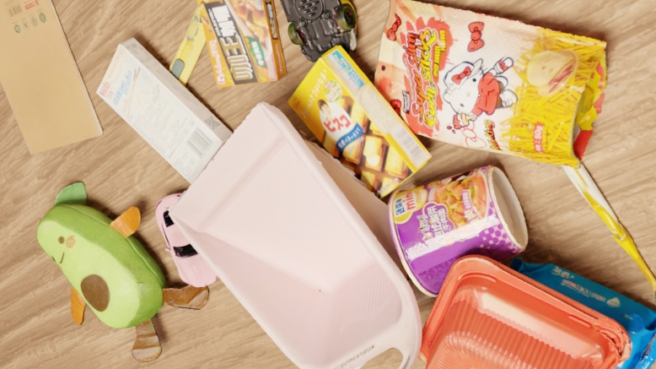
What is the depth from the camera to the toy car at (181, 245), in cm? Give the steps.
Edge pixels: (165, 196), (202, 286)
Real span across the view: about 11.9 cm
Span in the image = sqrt((202 - 165)^2 + (286 - 196)^2) = 97 px
Focal length: about 770 px
Depth = focal length * real span / span in the image = 770 * 11.9 / 97 = 94.5 cm
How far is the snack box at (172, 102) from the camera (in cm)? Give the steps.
Edge pixels: (110, 60), (211, 158)
Real span across the view: about 16.0 cm
Span in the image = sqrt((211 - 110)^2 + (158 - 60)^2) = 141 px
Depth = focal length * real span / span in the image = 770 * 16.0 / 141 = 87.4 cm
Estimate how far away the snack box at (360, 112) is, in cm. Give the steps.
Edge pixels: (310, 68), (403, 182)
Real span across the view: about 14.4 cm
Span in the image = sqrt((403 - 310)^2 + (182 - 68)^2) = 147 px
Depth = focal length * real span / span in the image = 770 * 14.4 / 147 = 75.4 cm
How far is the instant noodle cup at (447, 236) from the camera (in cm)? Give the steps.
Edge pixels: (397, 253), (519, 201)
Real span across the view: about 12.4 cm
Span in the image = sqrt((519 - 397)^2 + (253 - 201)^2) = 133 px
Depth = focal length * real span / span in the image = 770 * 12.4 / 133 = 71.8 cm
